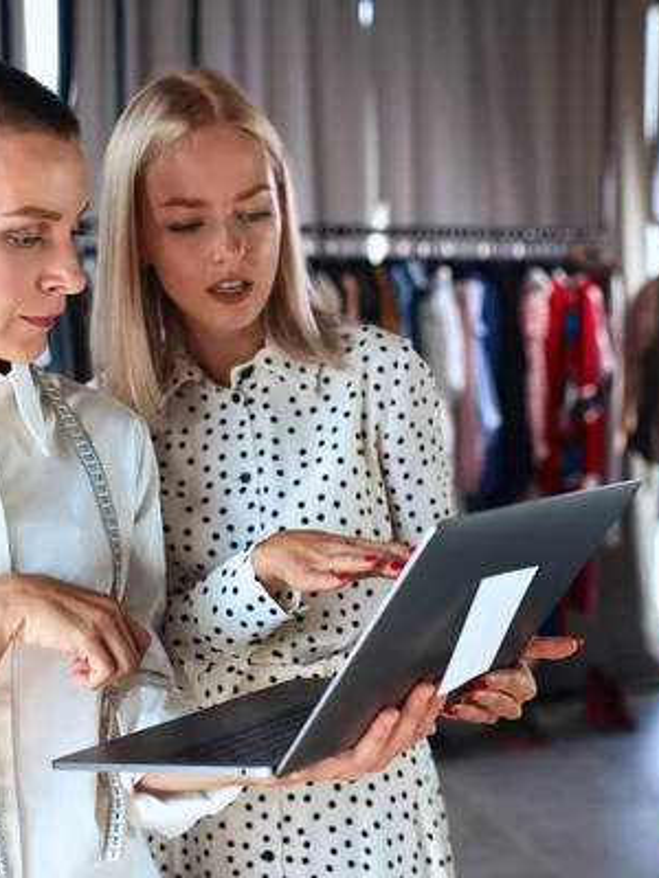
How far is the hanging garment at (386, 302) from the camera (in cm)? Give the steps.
Endpoints: (382, 262), (390, 331)
True size: about 21.5 cm
Apparent size = sqrt((390 - 382)^2 + (331 - 262)^2) = 69 px
Focal length: about 1220 px
Distance from the camera = focal length * true size / apparent size = 1220 * 21.5 / 69 = 380.1 cm
